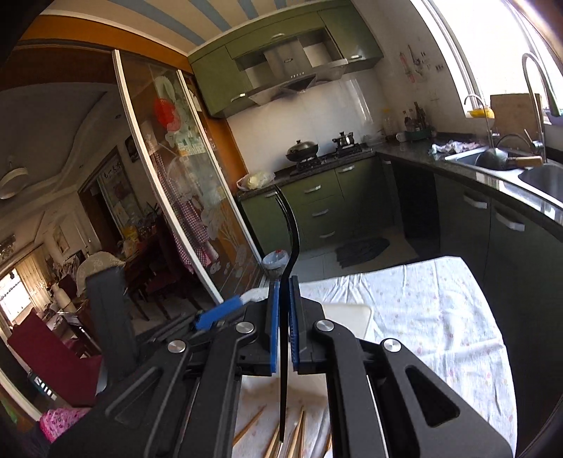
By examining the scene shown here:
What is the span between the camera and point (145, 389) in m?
0.047

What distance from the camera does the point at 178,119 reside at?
132.4cm

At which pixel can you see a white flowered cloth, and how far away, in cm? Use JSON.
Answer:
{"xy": [440, 317], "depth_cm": 27.5}

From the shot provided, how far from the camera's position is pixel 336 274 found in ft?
5.496

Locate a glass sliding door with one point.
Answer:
(183, 197)

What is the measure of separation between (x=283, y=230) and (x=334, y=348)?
190.8 cm

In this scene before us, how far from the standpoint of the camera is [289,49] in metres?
1.469

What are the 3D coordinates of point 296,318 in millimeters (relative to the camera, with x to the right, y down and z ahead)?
(7, 36, 86)

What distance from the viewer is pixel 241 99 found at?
1677mm

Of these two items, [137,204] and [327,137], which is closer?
[327,137]

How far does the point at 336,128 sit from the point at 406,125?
77.4 cm

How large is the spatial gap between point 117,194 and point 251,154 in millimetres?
2425

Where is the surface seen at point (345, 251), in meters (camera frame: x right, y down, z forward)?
(0.594, 0.171, 1.908)

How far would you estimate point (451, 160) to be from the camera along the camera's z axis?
0.687 m

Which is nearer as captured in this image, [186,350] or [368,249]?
[186,350]

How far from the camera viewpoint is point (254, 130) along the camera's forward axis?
214.3 centimetres

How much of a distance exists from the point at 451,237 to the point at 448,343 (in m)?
0.746

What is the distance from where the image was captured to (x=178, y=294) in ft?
7.777

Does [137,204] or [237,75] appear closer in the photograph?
[237,75]
